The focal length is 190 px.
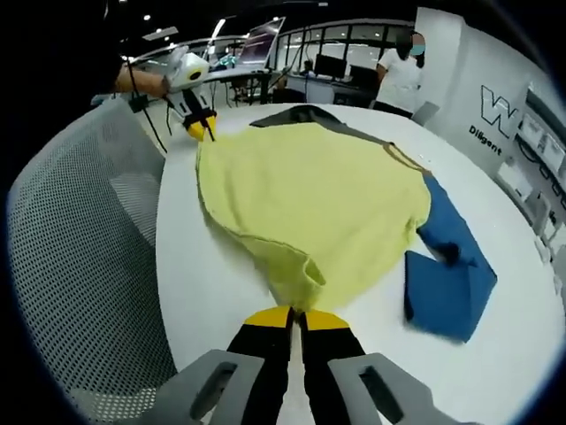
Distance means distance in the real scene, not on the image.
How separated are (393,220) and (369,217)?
1.27 inches

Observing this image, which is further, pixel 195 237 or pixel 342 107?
pixel 342 107

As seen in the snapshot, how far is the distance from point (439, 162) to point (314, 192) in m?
0.471

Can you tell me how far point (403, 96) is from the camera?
44.31 inches

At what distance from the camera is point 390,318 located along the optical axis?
0.128 meters

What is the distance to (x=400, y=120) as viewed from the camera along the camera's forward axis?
71.8 centimetres

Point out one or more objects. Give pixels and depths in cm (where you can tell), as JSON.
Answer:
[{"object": "bunched yellow shirt", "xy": [309, 196], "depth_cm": 22.4}, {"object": "blue sleeve", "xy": [451, 274]}]

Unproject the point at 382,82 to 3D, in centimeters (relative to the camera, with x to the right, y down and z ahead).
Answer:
(79.1, -123.0, 117.3)

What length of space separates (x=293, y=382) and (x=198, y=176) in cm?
26.4

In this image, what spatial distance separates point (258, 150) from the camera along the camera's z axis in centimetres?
29.1

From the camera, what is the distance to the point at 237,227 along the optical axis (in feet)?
0.592

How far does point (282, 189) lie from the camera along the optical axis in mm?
228

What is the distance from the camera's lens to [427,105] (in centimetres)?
142.0

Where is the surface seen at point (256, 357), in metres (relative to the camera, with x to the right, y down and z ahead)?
(-0.014, 0.050, 0.055)

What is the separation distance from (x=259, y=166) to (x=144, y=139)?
0.229m

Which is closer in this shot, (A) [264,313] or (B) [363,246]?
(A) [264,313]

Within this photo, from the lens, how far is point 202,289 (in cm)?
13.5

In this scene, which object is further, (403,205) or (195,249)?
(403,205)
